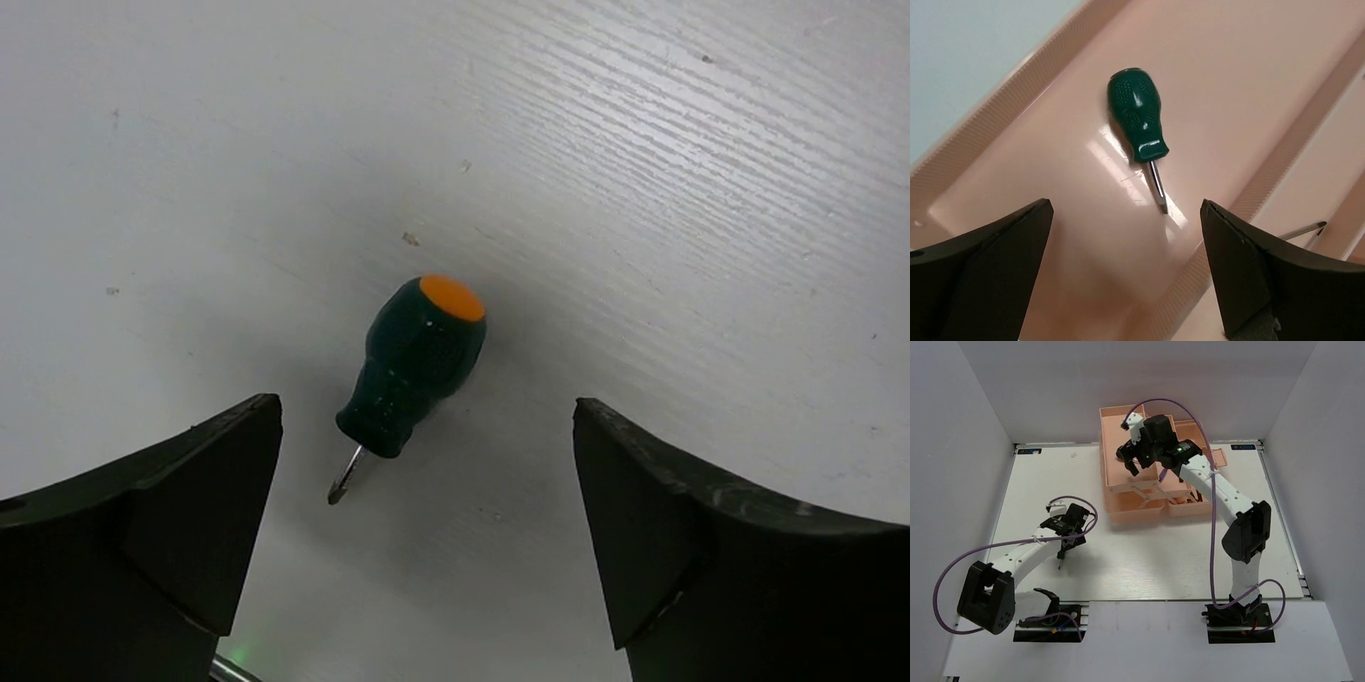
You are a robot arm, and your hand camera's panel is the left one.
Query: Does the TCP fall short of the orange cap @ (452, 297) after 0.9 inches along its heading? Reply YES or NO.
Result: YES.
